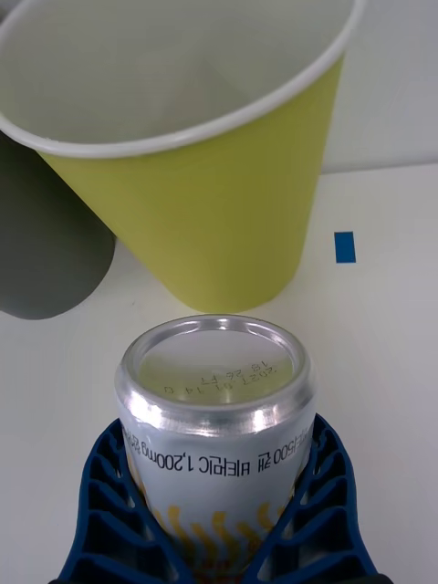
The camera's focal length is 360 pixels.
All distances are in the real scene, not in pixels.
**How far is the spot at pixel (127, 129) away from the spot at pixel (210, 252)?**
143 mm.

**How far away from the viewer does the spot at pixel (210, 252) sit?**
234 mm.

**What's the camera depth reading for the spot at pixel (370, 449)?**
274 mm.

**i need the depth for the spot at pixel (262, 46)**
253 mm.

**So how far away from us is the spot at pixel (42, 551) in this picture?**
286 mm.

**What depth would a depth sensor at the camera report for the spot at pixel (388, 311)?**
318 mm.

**Is distance camera to the spot at pixel (421, 413) smaller than 200 mm? (yes/no)**
No.

